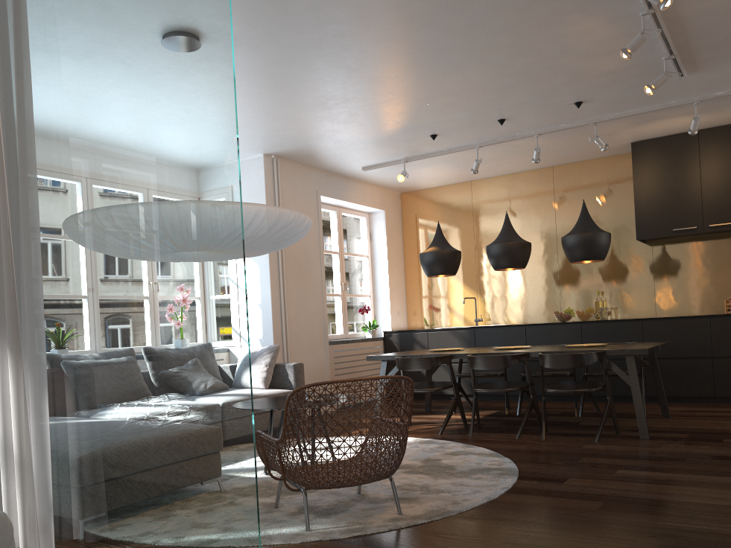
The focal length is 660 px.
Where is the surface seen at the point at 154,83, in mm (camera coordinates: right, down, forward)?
(-804, -725, 2585)

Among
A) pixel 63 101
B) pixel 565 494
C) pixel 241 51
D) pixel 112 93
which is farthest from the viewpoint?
pixel 241 51

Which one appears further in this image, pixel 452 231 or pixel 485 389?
pixel 452 231

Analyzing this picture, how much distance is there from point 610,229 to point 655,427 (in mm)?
3048

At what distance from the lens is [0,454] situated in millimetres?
1538

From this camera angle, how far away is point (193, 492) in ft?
7.91

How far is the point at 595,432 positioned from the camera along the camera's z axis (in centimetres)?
524

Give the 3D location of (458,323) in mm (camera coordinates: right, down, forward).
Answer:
(1237, 659, 8716)

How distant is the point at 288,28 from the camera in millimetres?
4139

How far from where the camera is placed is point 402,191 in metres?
9.18

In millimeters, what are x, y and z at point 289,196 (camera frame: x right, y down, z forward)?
(-817, -831, 7183)

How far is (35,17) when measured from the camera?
9.92 feet

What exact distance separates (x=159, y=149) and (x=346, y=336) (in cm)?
587

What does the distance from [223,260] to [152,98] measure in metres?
0.73

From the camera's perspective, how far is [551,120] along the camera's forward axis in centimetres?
628

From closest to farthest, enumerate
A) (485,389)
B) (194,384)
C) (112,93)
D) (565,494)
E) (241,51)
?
1. (194,384)
2. (112,93)
3. (565,494)
4. (241,51)
5. (485,389)

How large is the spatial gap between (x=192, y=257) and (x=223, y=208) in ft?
0.76

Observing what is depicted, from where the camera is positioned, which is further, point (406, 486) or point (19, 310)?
point (406, 486)

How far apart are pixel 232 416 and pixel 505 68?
364 centimetres

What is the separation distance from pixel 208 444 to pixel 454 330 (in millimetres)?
5864

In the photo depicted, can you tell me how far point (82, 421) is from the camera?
278cm

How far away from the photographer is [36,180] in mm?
2876

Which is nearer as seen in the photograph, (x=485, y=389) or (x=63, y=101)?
(x=63, y=101)
